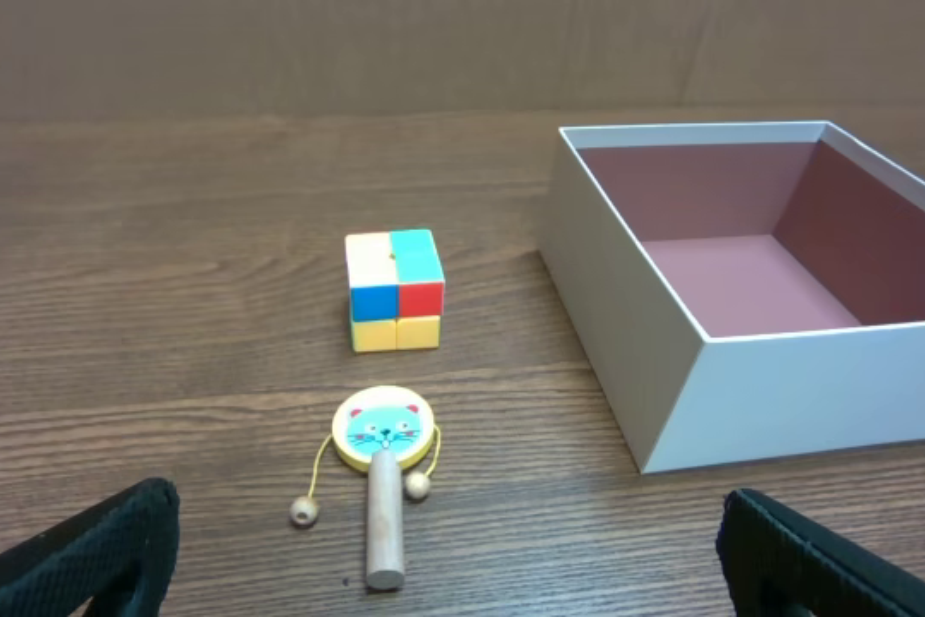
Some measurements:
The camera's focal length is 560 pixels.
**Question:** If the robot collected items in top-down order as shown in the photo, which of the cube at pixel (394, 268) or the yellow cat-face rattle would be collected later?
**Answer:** the yellow cat-face rattle

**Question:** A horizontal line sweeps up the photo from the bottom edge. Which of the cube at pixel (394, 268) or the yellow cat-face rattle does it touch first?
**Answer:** the yellow cat-face rattle

